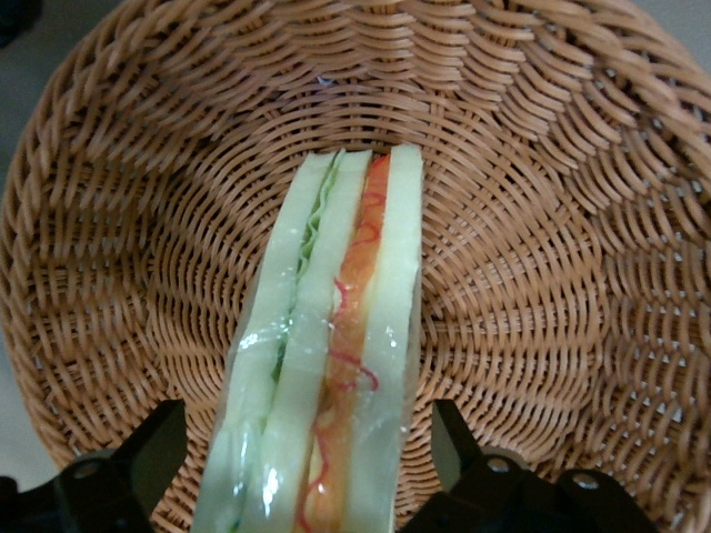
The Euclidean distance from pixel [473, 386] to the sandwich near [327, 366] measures 0.102 m.
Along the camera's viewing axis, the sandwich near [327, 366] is 0.118 m out.
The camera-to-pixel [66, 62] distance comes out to 0.147 m.
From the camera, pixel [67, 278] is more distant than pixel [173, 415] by 0.047 m.
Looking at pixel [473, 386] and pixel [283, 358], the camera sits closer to pixel [283, 358].
